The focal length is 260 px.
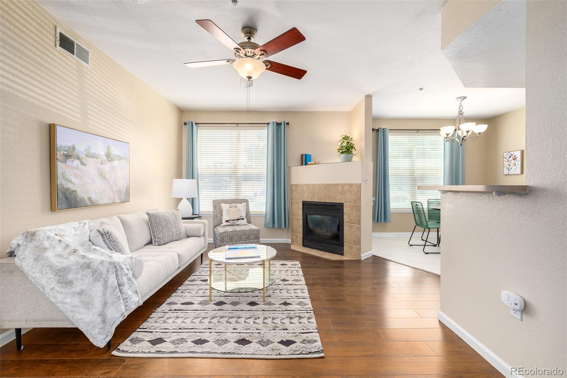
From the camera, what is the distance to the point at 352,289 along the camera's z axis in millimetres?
2998

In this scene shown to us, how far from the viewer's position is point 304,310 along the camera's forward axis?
2.44m

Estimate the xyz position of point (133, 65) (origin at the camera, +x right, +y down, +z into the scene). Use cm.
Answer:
(-190, -156, 336)

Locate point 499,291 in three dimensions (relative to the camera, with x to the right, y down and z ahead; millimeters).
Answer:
(1370, 652, 1681)

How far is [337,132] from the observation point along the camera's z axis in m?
5.53

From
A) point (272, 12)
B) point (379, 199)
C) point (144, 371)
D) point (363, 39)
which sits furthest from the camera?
point (379, 199)

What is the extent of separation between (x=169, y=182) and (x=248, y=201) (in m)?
1.52

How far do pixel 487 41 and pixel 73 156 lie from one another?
3739mm

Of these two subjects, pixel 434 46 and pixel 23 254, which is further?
pixel 434 46

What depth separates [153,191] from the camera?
429 centimetres

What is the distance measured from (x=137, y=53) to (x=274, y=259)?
3.31m

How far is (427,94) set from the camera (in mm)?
4473

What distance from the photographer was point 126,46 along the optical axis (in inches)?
114

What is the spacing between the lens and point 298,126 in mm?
5520

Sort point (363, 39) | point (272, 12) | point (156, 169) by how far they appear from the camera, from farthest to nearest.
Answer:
1. point (156, 169)
2. point (363, 39)
3. point (272, 12)

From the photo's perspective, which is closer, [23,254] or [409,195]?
[23,254]

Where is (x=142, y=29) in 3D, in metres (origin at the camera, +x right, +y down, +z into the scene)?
(-1.37, -1.56, 2.59)

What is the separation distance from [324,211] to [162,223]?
265 cm

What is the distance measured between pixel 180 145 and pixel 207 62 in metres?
3.19

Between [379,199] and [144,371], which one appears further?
[379,199]

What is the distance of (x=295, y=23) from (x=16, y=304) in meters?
3.13

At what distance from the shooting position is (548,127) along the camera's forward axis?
1.42 metres

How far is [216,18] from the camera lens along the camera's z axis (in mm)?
2439
